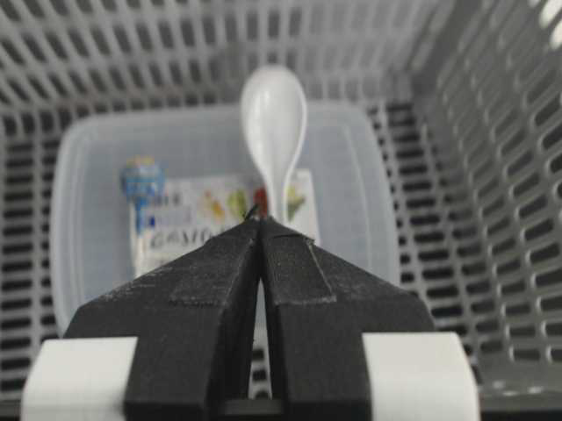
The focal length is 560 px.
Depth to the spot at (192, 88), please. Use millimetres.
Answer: 446 millimetres, roughly.
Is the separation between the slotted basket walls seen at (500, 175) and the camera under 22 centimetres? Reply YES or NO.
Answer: NO
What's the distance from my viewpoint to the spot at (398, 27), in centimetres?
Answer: About 40.6 centimetres.
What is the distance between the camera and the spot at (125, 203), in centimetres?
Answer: It's about 35.0 centimetres away.
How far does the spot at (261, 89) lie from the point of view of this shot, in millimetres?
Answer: I'd estimate 348 millimetres.
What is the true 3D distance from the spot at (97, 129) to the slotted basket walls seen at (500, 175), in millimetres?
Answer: Close to 269 millimetres.
